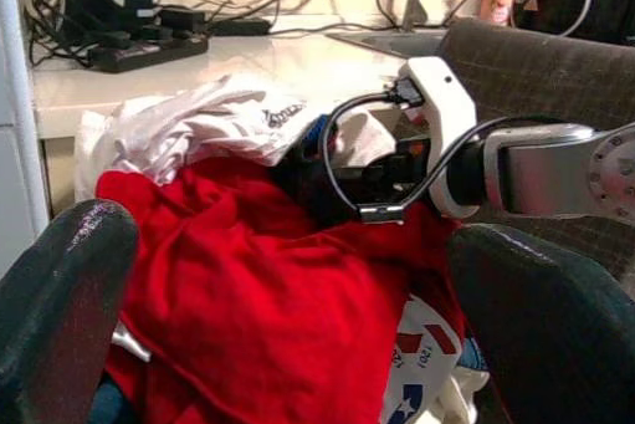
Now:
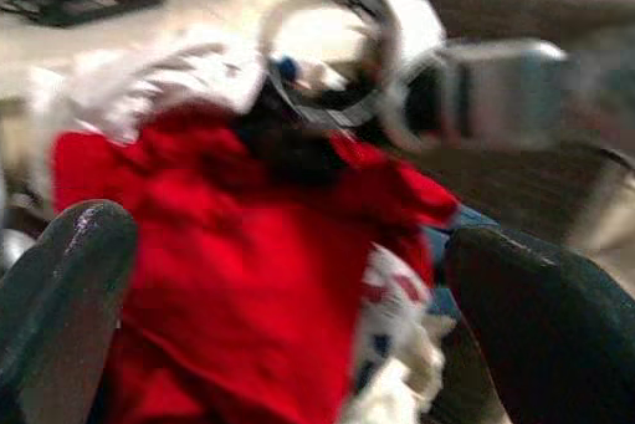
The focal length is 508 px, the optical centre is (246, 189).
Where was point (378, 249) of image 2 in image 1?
[412, 298]
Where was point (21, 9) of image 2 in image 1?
[72, 54]
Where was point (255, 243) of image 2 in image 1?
[287, 284]
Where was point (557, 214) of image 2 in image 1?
hidden
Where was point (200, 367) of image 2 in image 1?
[229, 406]
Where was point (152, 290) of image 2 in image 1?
[185, 326]
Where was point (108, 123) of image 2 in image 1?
[148, 163]
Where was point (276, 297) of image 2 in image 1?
[307, 340]
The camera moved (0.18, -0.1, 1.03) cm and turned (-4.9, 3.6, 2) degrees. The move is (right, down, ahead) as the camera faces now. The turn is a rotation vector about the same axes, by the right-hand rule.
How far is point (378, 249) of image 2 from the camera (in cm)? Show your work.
Same point in image 1: (412, 298)
Lens distortion: small
Corrected for the turn = (412, 298) rotated by (4.9, -3.6, -2) degrees = (378, 247)
Disparity in y = 247 − 249 = -2 px, too small to triangulate
Estimated depth ≈ 32.3 cm
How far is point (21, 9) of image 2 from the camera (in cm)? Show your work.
Same point in image 1: (72, 54)
Lens distortion: small
Corrected for the turn = (72, 54) rotated by (4.9, -3.6, -2) degrees = (25, 9)
Disparity in x = 25 − 21 = 4 px, too small to triangulate
Estimated depth ≈ 69.6 cm
